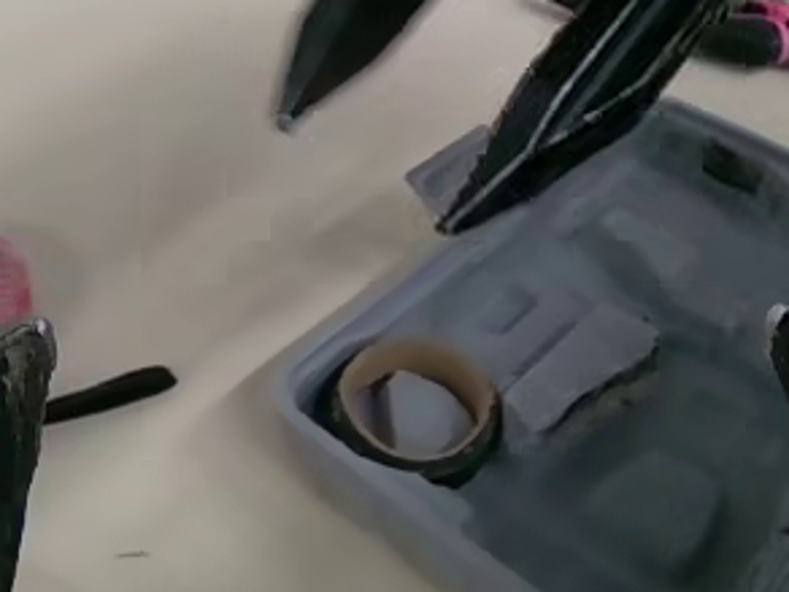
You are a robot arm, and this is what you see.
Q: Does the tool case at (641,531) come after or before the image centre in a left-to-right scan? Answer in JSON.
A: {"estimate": "after"}
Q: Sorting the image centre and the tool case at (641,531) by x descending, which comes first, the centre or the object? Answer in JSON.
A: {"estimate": "the object"}
